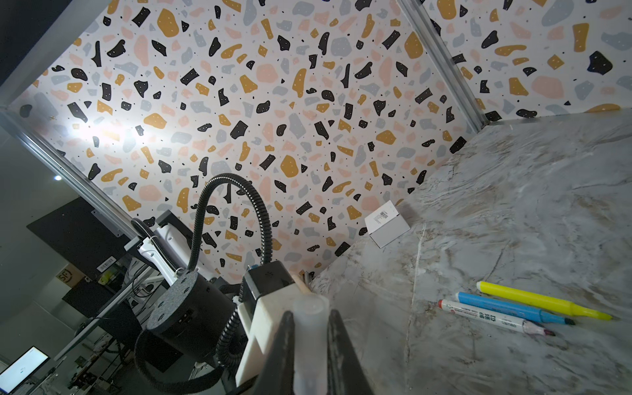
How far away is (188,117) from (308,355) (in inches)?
29.17

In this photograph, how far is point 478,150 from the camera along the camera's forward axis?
1.939 ft

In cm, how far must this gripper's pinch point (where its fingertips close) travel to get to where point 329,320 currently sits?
1.5

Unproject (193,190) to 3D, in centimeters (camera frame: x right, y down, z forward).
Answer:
(-37.4, -1.8, 70.0)

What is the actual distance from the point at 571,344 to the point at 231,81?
2.652 ft

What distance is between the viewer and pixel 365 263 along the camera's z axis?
581 mm

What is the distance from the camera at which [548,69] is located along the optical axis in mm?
466

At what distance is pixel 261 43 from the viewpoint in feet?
2.094

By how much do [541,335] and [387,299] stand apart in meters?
0.226

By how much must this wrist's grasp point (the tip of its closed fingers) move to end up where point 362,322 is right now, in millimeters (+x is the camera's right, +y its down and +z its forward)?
(103, 189, 356)

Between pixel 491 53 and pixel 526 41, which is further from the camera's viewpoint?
pixel 491 53

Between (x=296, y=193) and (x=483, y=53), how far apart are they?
1.990 ft

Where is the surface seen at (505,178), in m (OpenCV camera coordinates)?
(0.405, -0.035, 0.462)

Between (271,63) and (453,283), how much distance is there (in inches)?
26.62

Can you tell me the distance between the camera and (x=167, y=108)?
2.140 feet

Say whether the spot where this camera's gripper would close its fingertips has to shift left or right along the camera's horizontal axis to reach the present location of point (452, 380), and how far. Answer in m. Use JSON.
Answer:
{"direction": "right", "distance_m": 0.181}

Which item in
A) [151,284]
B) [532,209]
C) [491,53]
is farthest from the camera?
[151,284]

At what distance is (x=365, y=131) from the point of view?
70.2 cm

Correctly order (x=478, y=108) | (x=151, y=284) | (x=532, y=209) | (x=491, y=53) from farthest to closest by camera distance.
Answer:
(x=151, y=284)
(x=478, y=108)
(x=491, y=53)
(x=532, y=209)

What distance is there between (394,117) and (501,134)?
10.79 inches

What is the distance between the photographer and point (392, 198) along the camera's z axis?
74.7cm

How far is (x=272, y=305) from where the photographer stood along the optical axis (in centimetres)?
13.8

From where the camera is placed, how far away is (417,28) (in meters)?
0.631

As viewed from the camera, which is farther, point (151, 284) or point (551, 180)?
point (151, 284)

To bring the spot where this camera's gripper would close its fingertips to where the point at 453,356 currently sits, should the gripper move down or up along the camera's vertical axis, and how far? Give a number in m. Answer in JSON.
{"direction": "down", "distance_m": 0.154}

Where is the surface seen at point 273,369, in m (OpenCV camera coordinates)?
(-0.011, 0.046, 0.063)
